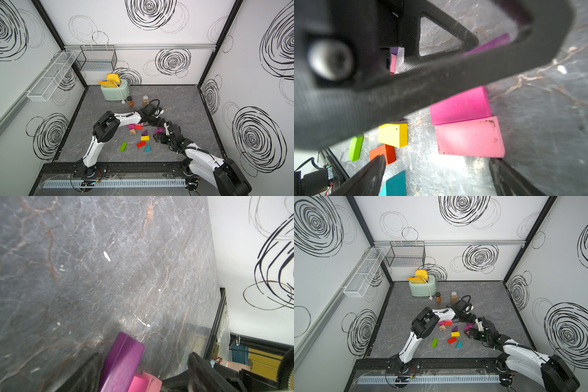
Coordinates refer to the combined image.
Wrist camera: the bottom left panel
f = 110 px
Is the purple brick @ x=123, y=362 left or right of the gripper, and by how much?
left by 1.9 cm
